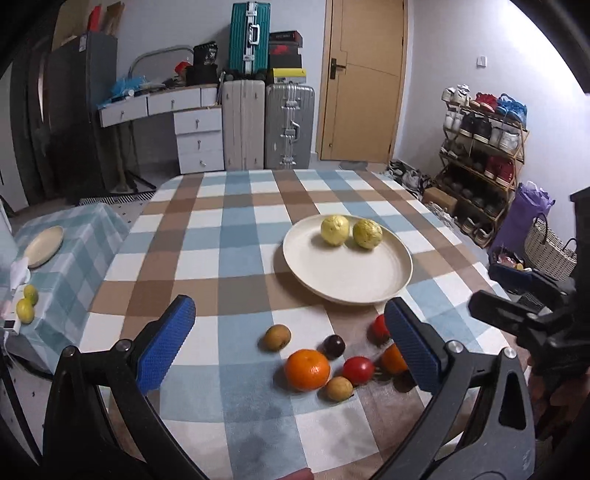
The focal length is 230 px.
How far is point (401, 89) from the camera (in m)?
1.945
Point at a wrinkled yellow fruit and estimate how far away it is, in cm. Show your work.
Position in the image: (335, 225)
Edges: (335, 215), (335, 246)
Apparent size = 246 - 215 = 31 px
Actual size: about 4.8 cm
Distance from the camera = focal length * actual size / apparent size = 230 * 4.8 / 31 = 35.6 cm
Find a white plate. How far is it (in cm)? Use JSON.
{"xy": [349, 274], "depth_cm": 31.7}
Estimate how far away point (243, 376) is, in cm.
19.1
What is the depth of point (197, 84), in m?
1.266
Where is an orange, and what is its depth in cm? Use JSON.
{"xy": [306, 367], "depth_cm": 17.1}
